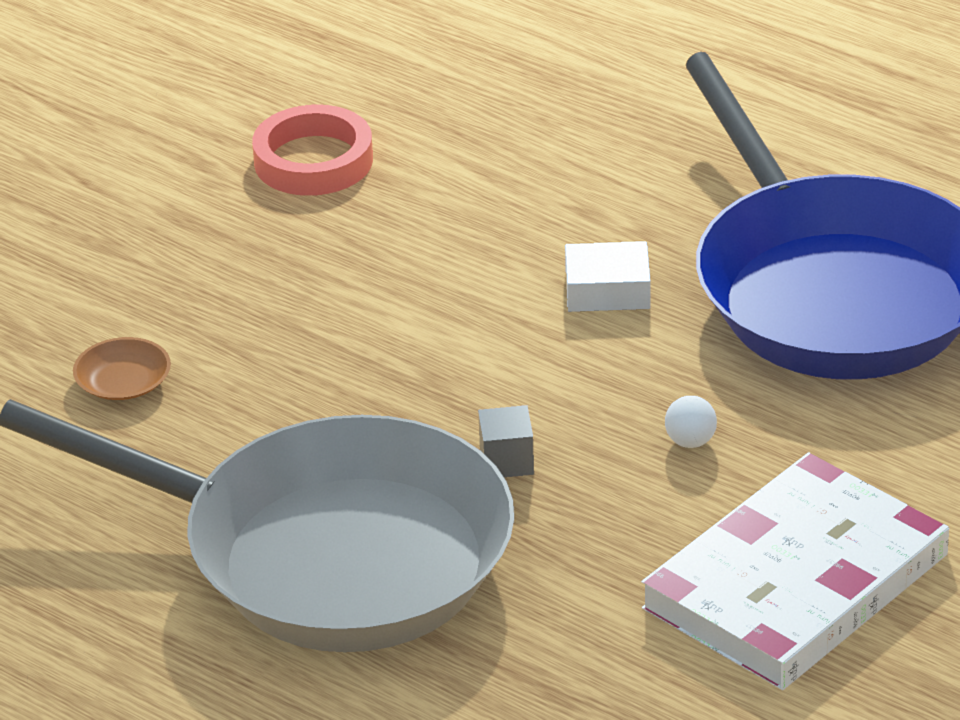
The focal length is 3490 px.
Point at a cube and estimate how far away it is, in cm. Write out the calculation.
Position in the image: (507, 439)
Opposite edges: (503, 407), (509, 476)
Apparent size = √((509 − 503)² + (476 − 407)²) = 69 px
Real size ≈ 5.3 cm
Depth = focal length × real size ÷ apparent size = 3490 × 5.3 ÷ 69 = 268.1 cm
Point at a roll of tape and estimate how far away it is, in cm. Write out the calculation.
Position in the image: (312, 173)
Opposite edges: (253, 154), (371, 145)
Apparent size = √((371 − 253)² + (154 − 145)²) = 118 px
Real size ≈ 10.1 cm
Depth = focal length × real size ÷ apparent size = 3490 × 10.1 ÷ 118 = 298.7 cm
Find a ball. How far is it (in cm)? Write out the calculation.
Position in the image: (690, 421)
Opposite edges: (665, 422), (716, 422)
Apparent size = 716 − 665 = 51 px
Real size ≈ 3.9 cm
Depth = focal length × real size ÷ apparent size = 3490 × 3.9 ÷ 51 = 266.9 cm
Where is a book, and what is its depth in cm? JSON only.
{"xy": [795, 569], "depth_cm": 252.9}
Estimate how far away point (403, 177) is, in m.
2.98
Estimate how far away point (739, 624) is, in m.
2.48
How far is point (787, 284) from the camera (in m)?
2.84
